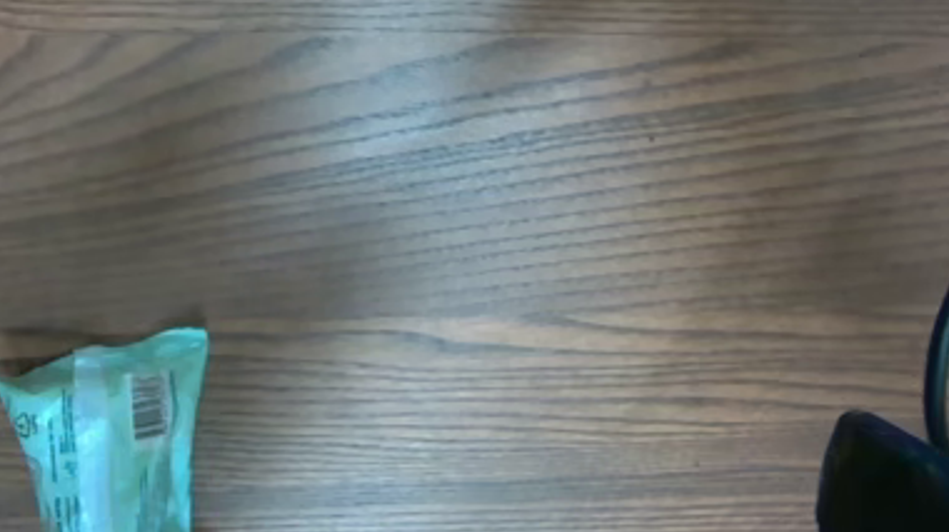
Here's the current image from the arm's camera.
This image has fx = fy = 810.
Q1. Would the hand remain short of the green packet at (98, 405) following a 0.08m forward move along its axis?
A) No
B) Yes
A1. B

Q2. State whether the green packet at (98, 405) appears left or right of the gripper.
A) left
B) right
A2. A

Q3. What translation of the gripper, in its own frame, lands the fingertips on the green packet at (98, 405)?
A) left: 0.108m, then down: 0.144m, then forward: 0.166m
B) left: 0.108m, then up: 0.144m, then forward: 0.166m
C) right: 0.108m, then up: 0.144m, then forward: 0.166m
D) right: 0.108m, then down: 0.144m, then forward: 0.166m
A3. A

